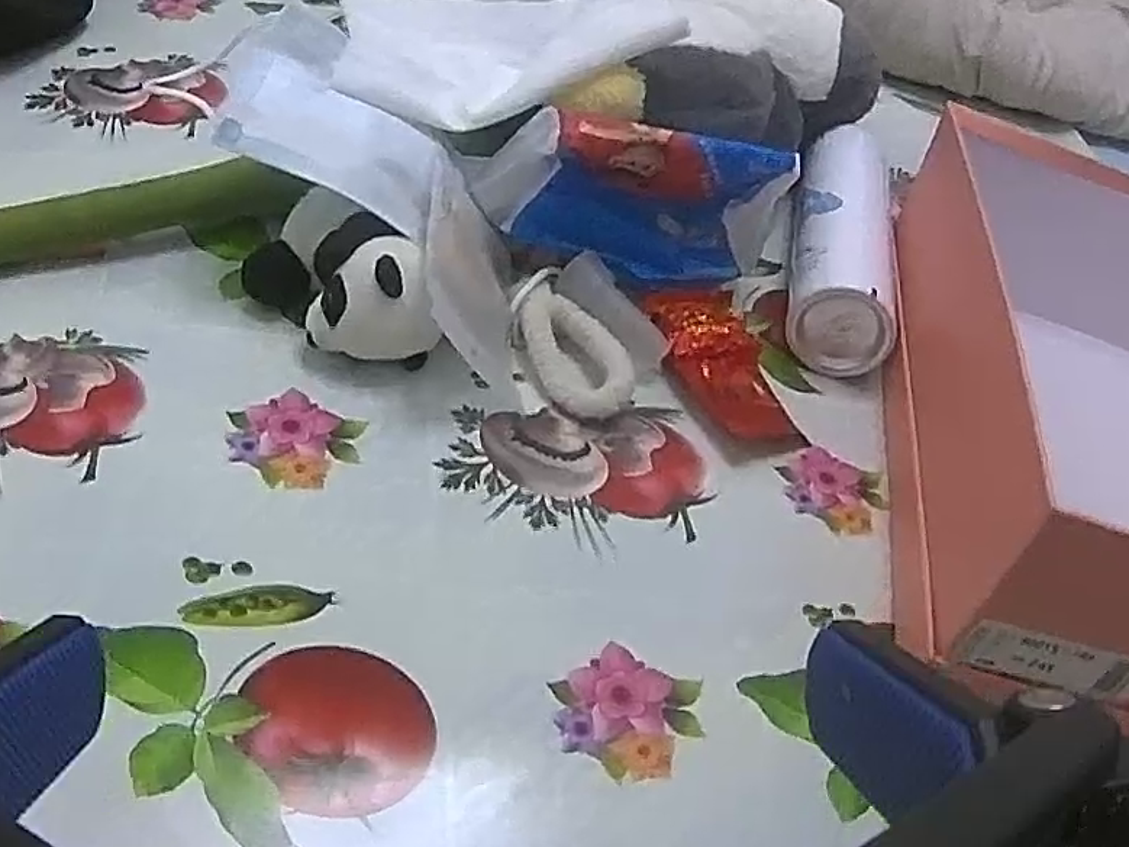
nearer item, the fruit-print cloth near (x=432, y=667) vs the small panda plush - The fruit-print cloth.
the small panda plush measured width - 62 millimeters.
